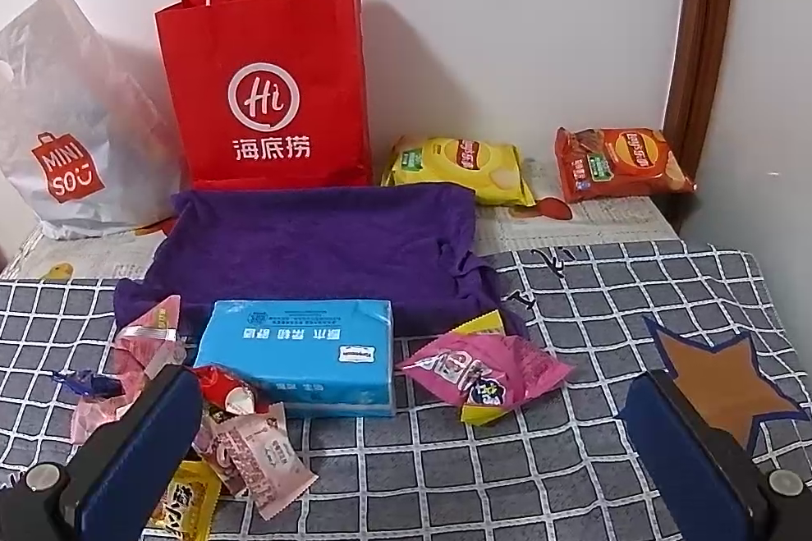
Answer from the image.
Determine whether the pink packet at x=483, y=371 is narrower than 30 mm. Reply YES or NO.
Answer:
NO.
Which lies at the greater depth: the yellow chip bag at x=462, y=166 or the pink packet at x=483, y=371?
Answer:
My answer is the yellow chip bag.
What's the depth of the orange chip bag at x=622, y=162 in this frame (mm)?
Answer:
658 mm from the camera.
